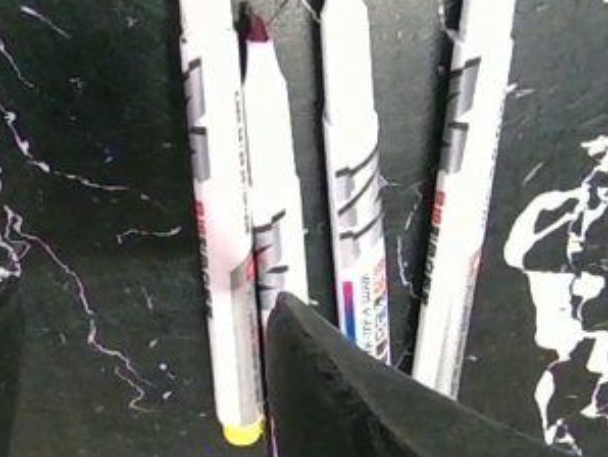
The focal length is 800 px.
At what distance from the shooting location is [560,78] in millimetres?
165

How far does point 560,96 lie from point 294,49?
56 millimetres

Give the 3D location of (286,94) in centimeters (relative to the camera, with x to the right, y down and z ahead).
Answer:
(-0.3, -2.5, 15.2)

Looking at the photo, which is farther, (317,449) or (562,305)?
(562,305)

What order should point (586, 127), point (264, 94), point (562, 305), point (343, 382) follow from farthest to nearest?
point (562, 305), point (586, 127), point (264, 94), point (343, 382)

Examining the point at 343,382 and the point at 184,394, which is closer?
the point at 343,382

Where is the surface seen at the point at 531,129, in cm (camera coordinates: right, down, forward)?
(4.5, -2.0, 17.0)

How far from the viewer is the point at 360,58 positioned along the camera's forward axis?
14.4 cm

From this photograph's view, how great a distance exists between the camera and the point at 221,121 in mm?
142

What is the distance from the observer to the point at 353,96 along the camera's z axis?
0.147m

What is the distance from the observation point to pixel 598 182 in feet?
0.599

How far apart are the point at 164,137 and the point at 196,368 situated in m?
0.061

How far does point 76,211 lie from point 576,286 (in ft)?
0.382

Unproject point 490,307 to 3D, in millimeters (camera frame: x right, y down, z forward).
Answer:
(42, 18, 196)

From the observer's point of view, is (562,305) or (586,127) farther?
(562,305)

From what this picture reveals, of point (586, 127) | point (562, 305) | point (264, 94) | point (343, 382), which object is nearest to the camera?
point (343, 382)

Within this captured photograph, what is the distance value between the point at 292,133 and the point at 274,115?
0.037 feet

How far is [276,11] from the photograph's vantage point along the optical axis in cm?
14.2

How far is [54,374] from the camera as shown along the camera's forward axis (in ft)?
0.578

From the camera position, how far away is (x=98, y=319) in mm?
171

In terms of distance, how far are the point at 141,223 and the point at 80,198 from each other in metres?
0.014

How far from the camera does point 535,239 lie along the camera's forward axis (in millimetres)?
188

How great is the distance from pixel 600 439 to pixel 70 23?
181mm
